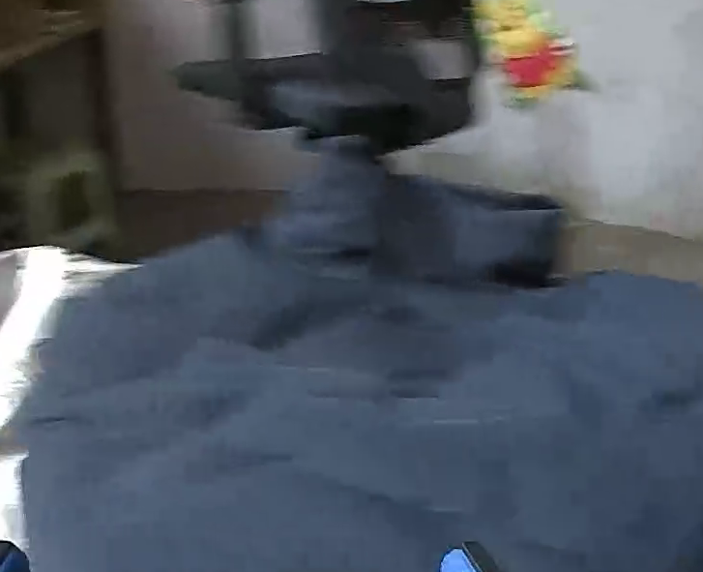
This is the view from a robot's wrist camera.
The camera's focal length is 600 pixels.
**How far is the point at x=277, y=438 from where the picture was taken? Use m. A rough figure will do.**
0.25 metres

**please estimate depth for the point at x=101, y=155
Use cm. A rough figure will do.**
173 centimetres

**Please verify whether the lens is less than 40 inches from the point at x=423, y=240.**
Yes

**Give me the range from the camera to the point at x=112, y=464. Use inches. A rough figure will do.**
9 inches

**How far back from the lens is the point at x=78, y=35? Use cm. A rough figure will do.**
129 centimetres

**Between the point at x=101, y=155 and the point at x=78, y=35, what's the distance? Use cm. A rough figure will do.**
51 centimetres

